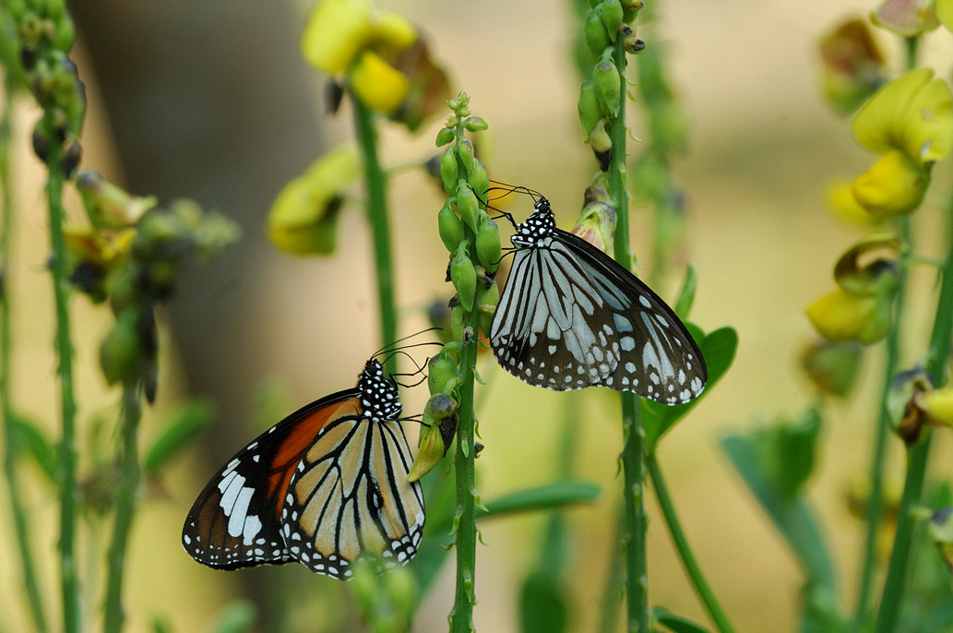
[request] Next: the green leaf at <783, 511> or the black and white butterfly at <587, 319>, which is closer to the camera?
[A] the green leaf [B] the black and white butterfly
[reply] B
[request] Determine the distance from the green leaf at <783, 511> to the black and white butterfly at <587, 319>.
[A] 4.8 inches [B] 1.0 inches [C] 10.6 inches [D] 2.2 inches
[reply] A
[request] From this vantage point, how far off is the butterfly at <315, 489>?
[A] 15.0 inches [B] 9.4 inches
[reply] B
